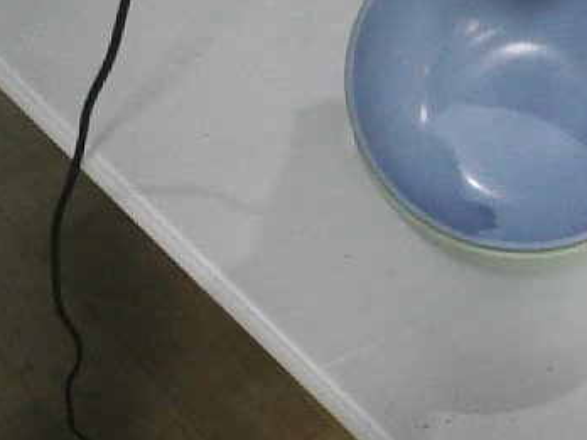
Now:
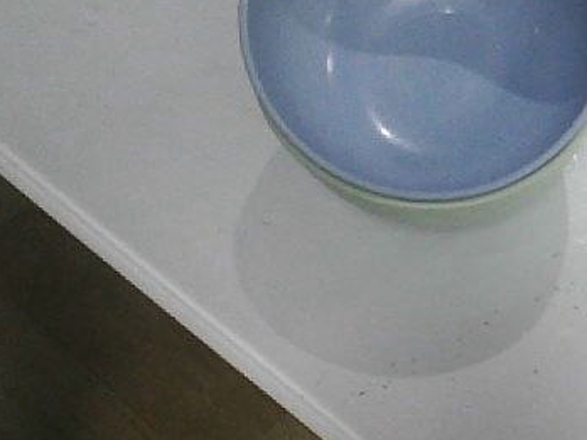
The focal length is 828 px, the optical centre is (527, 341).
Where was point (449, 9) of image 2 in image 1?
[539, 68]
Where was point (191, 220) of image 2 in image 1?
[279, 248]
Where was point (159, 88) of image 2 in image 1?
[259, 121]
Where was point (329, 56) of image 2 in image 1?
[423, 103]
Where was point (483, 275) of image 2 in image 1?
[550, 321]
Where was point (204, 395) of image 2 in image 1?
[251, 403]
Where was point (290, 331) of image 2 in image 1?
[364, 360]
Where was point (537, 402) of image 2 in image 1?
out of view
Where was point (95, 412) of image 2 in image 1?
[145, 411]
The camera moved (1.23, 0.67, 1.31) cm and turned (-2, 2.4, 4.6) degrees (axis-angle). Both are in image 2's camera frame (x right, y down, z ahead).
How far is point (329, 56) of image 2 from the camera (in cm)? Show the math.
Same point in image 1: (423, 103)
Lens distortion: small
With the camera's turn undone = (423, 103) rotated by (2, -2.4, -4.6) degrees = (366, 80)
Disparity in x = 366 − 329 = 37 px
Pixels from centre = 366 − 527 = -161 px
Depth = (focal length × move right − pixels from centre × move ahead) / disparity = (828 × 1.23 − (-161) × 1.31) / 37 = (1018.44 − (-210.91)) / 37 = 1229.35 / 37 = 33.2 cm
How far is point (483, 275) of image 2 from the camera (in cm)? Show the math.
Same point in image 1: (550, 321)
Lens distortion: small
With the camera's turn undone = (550, 321) rotated by (2, -2.4, -4.6) degrees = (513, 292)
Disparity in x = 513 − 483 = 30 px
Pixels from centre = 513 − 527 = -14 px
Depth = (focal length × move right − pixels from centre × move ahead) / disparity = (828 × 1.23 − (-14) × 1.31) / 30 = (1018.44 − (-18.34)) / 30 = 1036.78 / 30 = 34.6 cm
